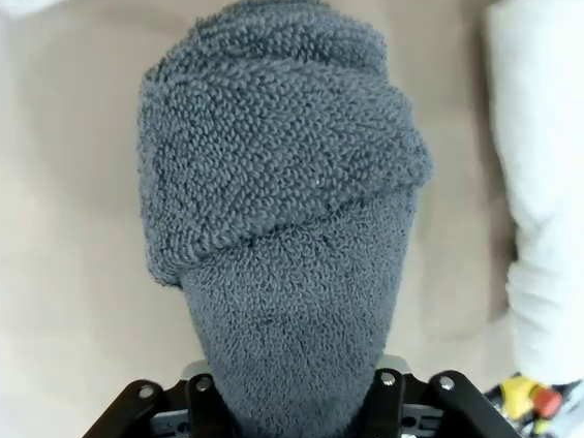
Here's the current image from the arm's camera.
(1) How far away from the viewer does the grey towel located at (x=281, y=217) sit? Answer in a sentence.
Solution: The grey towel located at (x=281, y=217) appears at a camera distance of 77 mm.
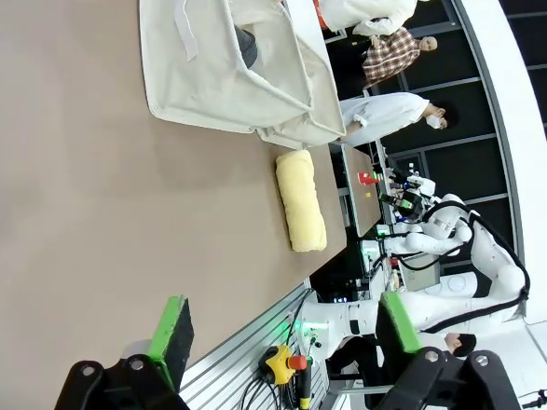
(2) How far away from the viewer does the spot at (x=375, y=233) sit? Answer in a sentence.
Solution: The spot at (x=375, y=233) appears at a camera distance of 2465 mm.
